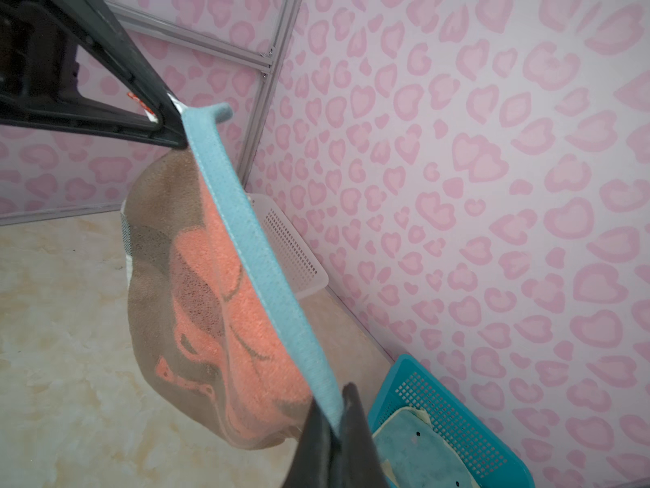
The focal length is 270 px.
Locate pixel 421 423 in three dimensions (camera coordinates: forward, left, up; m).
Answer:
(0.625, -0.225, -0.387)

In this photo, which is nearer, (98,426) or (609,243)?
(98,426)

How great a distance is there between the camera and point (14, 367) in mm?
429

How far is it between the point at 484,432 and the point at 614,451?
22.4 centimetres

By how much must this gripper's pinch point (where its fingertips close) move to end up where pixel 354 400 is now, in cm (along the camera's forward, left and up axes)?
(-1.1, -0.7, 0.6)

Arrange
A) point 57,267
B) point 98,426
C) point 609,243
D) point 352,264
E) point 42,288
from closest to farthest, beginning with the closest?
1. point 98,426
2. point 609,243
3. point 42,288
4. point 57,267
5. point 352,264

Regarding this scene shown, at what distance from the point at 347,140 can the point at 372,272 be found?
0.341 metres

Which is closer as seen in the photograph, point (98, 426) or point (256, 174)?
point (98, 426)

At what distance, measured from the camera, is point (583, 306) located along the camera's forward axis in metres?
0.490

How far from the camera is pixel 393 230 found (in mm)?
694

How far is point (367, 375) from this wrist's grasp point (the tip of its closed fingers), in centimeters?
64.9

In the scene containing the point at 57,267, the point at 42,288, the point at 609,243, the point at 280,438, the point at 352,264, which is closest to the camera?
the point at 280,438

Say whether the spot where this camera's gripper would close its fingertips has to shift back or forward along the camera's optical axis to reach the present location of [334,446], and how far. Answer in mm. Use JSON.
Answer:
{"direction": "back", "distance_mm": 22}

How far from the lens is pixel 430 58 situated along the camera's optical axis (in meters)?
0.567

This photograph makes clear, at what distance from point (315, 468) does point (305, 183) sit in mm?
811

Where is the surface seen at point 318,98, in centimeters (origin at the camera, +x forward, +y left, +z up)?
(74.8, 1.5, 37.4)

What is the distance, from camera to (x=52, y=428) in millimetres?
402

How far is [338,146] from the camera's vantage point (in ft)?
2.432

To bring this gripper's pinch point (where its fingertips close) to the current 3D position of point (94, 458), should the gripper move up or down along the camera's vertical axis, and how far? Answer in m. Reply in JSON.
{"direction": "down", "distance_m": 0.234}

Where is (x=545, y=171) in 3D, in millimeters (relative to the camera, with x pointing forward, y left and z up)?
(487, -407, 125)

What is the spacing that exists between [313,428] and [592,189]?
61.4 centimetres

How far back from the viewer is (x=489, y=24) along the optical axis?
0.496 metres

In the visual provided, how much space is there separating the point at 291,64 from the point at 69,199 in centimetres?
65.7

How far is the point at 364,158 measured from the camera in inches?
27.68

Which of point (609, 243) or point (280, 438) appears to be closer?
point (280, 438)

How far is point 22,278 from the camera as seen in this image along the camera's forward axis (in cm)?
51.2

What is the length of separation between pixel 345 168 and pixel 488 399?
2.098 ft
